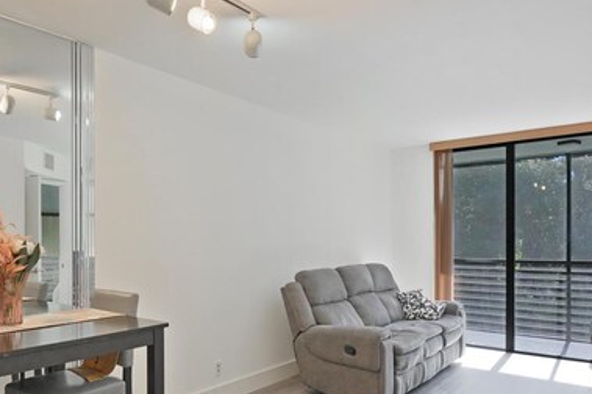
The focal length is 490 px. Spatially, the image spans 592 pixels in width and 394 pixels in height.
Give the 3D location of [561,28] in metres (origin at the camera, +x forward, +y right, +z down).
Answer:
(2.92, 1.46, -0.91)

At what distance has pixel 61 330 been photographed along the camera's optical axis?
203cm

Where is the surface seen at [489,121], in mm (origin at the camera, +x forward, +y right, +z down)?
(5061, 1888, -724)

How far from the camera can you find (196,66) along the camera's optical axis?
3392 mm

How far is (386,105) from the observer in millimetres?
4473

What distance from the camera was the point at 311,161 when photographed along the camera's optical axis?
16.6 feet

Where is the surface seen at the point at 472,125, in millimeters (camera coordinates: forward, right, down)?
(5269, 1796, -709)

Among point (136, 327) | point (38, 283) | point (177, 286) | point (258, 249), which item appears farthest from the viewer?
point (258, 249)

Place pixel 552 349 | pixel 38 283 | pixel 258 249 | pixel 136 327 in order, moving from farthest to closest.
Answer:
pixel 552 349, pixel 258 249, pixel 38 283, pixel 136 327

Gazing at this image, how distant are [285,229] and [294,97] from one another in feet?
3.97

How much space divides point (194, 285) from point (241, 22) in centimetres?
189

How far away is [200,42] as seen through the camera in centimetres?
300

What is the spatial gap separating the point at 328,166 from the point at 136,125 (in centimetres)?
245

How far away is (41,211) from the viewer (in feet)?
8.95

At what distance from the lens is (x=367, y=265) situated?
5388 millimetres

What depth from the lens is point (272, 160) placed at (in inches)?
179

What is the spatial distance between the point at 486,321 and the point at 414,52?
3778mm

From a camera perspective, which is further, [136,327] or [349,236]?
[349,236]

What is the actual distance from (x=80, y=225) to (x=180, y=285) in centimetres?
90

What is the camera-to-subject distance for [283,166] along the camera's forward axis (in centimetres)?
467

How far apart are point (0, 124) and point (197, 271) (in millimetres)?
1664

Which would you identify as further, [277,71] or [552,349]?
[552,349]

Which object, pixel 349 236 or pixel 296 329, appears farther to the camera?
pixel 349 236
